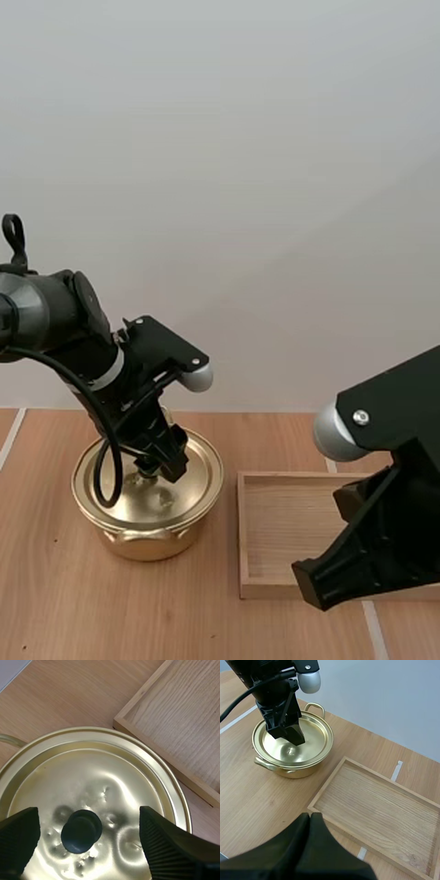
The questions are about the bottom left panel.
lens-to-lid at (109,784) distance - 147 millimetres.
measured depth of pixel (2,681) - 234 millimetres.
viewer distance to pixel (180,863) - 62 millimetres.
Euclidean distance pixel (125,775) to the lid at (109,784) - 15 millimetres.
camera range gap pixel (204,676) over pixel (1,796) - 86 millimetres.
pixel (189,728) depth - 220 millimetres.
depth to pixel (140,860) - 139 millimetres.
